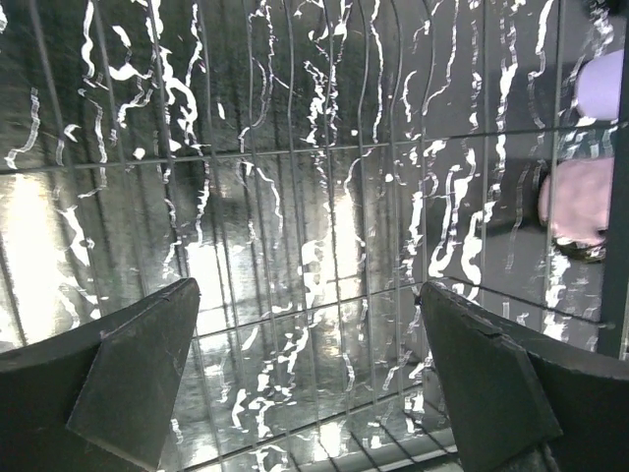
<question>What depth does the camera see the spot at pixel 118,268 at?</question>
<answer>About 246 mm from the camera.</answer>
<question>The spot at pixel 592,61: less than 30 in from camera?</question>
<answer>Yep.</answer>
